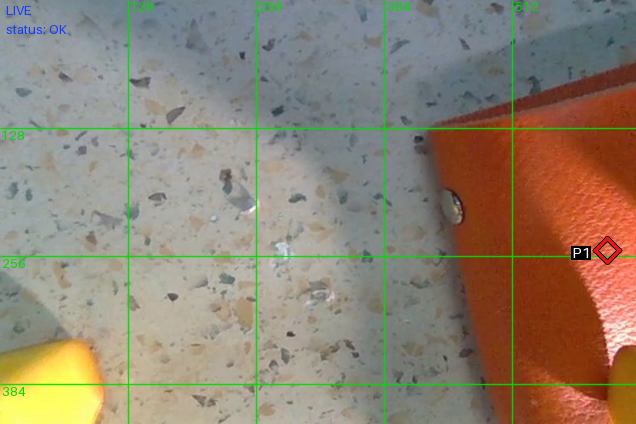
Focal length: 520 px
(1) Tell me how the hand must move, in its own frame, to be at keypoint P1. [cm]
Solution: right 4.3; up 2.3; forward 0.5
